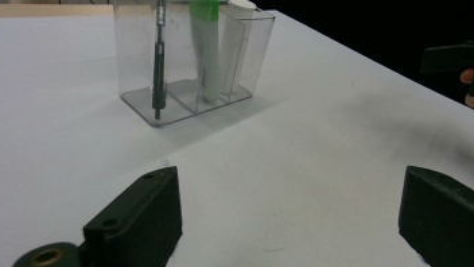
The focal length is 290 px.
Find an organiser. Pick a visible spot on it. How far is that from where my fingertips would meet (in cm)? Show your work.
Where the fingertips would meet: at (292, 181), depth ≈ 11.4 cm
Organiser: at (191, 43), depth ≈ 21.7 cm
Forward = object depth - fingertip depth = 21.7 - 11.4 = 10.3 cm
Right of the fingertips ≈ -6.6 cm
Down from the fingertips ≈ -9.5 cm
Distance = sqrt(forward^2 + right^2 + down^2) = sqrt(10.3^2 + (-6.6)^2 + (-9.5)^2) = 15.5 cm
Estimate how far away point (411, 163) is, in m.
0.315
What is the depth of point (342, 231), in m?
0.216
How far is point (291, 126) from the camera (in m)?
0.306
